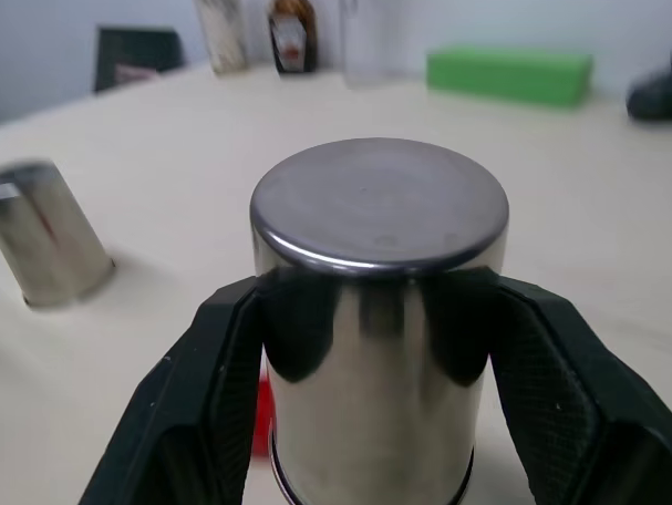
1. Between point <422, 226> and point <249, 39>, what's closest to the camera?
Point <422, 226>
2. distance camera point <254, 375>
Answer in cm.
Approx. 8.2 cm
3. Which is the closer of the two, point <539, 358> or point <297, 64>?
Point <539, 358>
4. Not the pixel distance, the real one: how far is point <249, 39> from point <297, 64>? Answer in cm.
Approx. 16.5 cm
5. Give me the range from the camera to point <598, 378>. Answer in cm.
Approx. 6.2 cm
6. Give the depth of point <202, 354> relative to the camera. Answer in cm.
Approx. 6.7 cm
